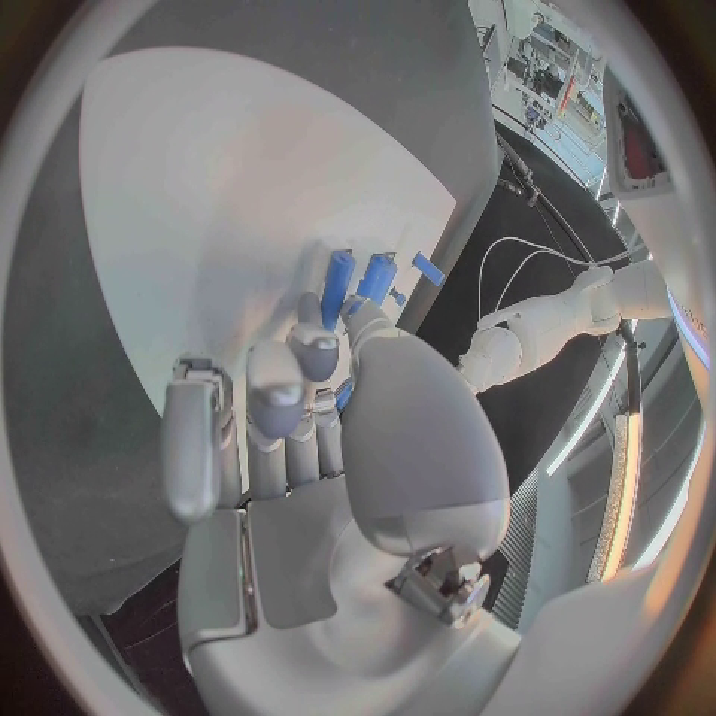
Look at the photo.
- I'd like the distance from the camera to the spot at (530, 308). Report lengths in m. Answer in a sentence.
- From the lens, the spot at (530, 308) is about 0.283 metres away.
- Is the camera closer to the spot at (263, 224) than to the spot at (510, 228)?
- yep
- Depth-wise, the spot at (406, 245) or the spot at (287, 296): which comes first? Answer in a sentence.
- Checking the spot at (406, 245) against the spot at (287, 296), the one with less depth is the spot at (287, 296).
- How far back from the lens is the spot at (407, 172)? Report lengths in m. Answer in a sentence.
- As far as I can tell, the spot at (407, 172) is 0.139 metres from the camera.
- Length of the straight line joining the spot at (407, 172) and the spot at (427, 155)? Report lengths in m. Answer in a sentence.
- The straight-line distance between the spot at (407, 172) and the spot at (427, 155) is 0.034 metres.
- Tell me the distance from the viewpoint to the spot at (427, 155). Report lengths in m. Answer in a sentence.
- The range from the camera to the spot at (427, 155) is 0.143 metres.
